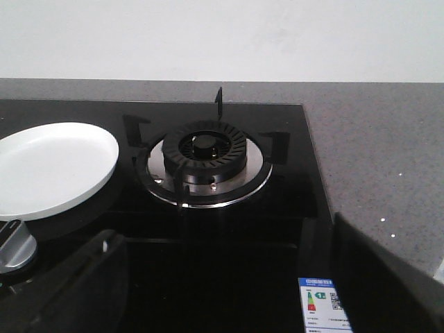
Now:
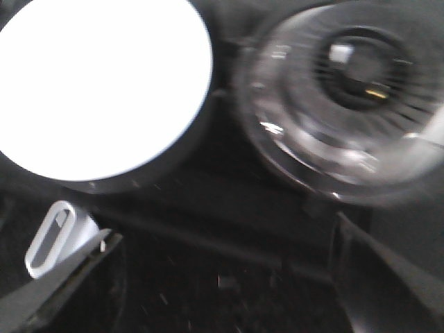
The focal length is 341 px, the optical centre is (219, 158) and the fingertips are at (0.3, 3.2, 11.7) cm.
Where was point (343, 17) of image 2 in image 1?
[191, 127]
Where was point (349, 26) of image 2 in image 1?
[195, 131]
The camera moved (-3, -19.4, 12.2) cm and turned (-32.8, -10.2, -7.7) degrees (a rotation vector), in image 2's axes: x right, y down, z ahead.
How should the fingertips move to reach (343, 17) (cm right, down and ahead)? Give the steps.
In image 1: (191, 127)
Lens distortion: small
Corrected for the turn = (191, 127) rotated by (32.8, 10.2, 7.7) degrees = (276, -109)
Disparity in y = -109 − 17 = -126 px
Pixels from centre = -109 − 158 = -267 px
Depth = (focal length × move down − pixels from centre × move ahead) / disparity = (341 × (-19.4) − (-267) × 12.2) / (-126) = (-6615.4 − (-3257.4)) / (-126) = -3358 / (-126) = 26.7 cm
Right of the camera ≈ 9.6 cm
Down from the camera ≈ -10.9 cm
Offset = (right, down, depth) − fingertips = (9.6, -10.9, 26.7) − (0.3, 3.2, 11.7) = (9.3, -14.1, 15.0) cm
Is that point where the fingertips would close? no
